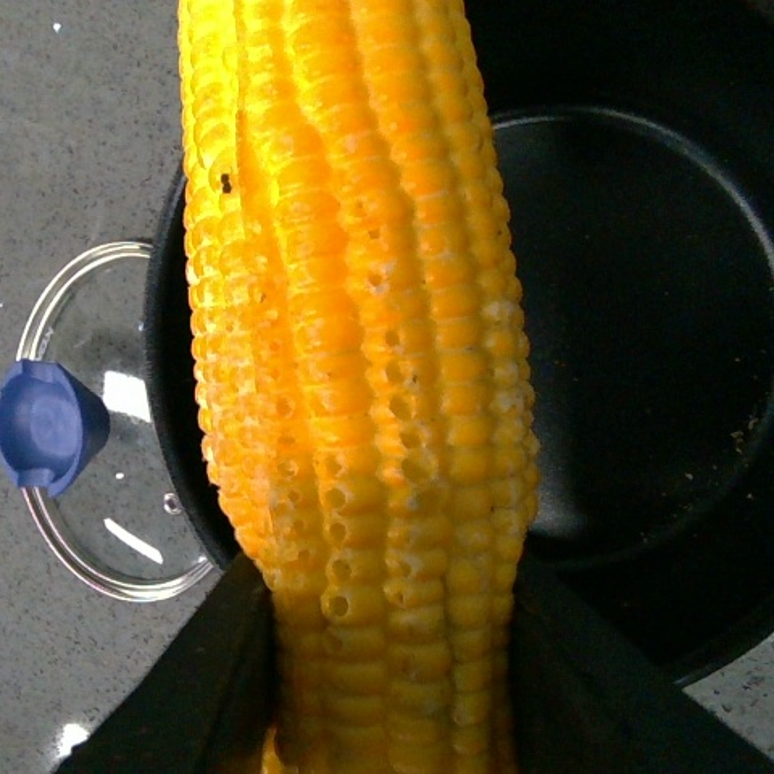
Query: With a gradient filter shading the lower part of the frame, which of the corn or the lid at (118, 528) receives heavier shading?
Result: The lid.
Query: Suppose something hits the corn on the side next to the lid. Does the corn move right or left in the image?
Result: Right.
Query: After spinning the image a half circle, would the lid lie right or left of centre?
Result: Right.
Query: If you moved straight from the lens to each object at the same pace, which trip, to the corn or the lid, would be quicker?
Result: The corn.
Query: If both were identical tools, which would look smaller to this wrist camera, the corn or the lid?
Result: The lid.
